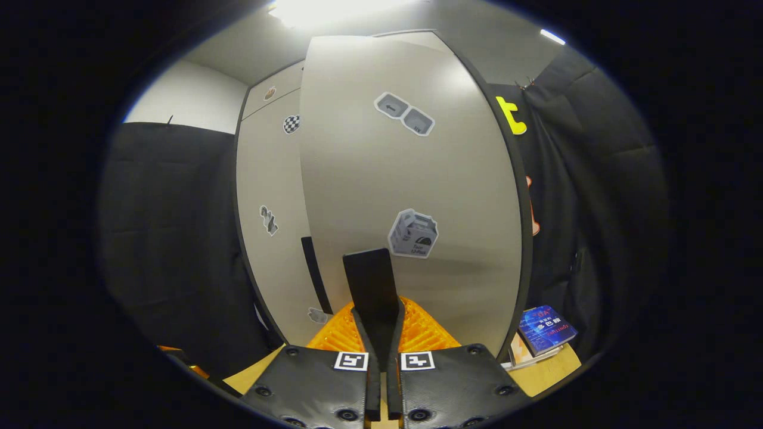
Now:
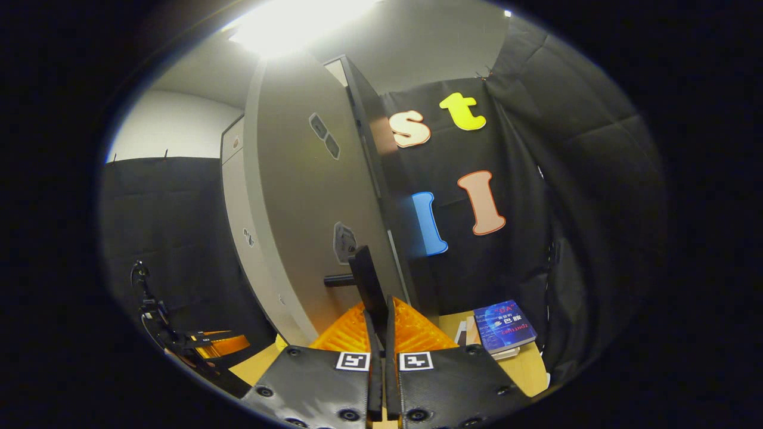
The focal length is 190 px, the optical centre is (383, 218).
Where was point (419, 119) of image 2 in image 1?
hidden
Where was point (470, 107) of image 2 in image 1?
[512, 112]
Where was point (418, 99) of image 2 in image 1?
hidden
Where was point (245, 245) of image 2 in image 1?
[258, 230]
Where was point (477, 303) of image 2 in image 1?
hidden
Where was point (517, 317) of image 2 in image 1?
[557, 319]
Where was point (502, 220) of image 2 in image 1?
[537, 226]
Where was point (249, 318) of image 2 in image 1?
[239, 317]
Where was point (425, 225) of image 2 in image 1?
hidden
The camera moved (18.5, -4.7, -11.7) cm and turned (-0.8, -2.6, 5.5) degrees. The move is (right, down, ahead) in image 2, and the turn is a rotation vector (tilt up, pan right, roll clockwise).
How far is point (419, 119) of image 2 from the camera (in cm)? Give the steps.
In image 1: hidden, so can't triangulate
Estimated depth ~ 82.1 cm
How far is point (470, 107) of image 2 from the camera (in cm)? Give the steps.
In image 1: (512, 112)
Lens distortion: too large to triangulate
Estimated depth ~ 75.7 cm
